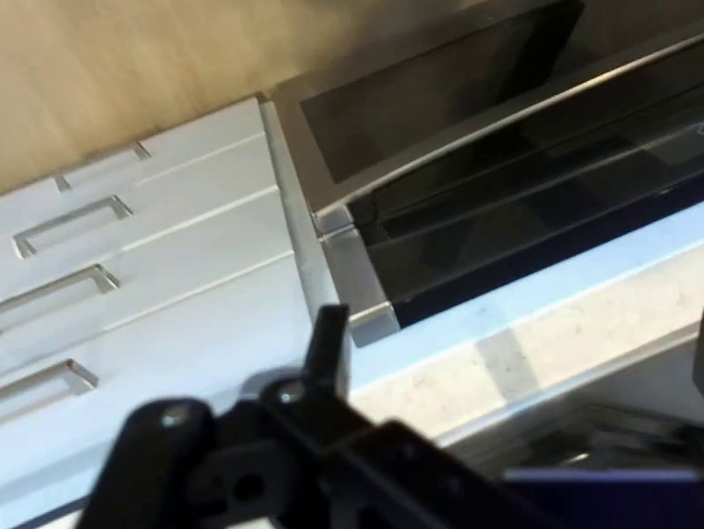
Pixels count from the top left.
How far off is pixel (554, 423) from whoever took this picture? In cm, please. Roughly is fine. 48 centimeters.
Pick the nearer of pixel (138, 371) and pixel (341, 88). Pixel (138, 371).
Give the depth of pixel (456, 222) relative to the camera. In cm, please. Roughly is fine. 61 centimeters.
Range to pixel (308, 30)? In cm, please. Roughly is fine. 123 centimeters.
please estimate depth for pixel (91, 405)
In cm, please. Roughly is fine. 57 centimeters.
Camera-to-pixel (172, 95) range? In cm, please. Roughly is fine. 125 centimeters.
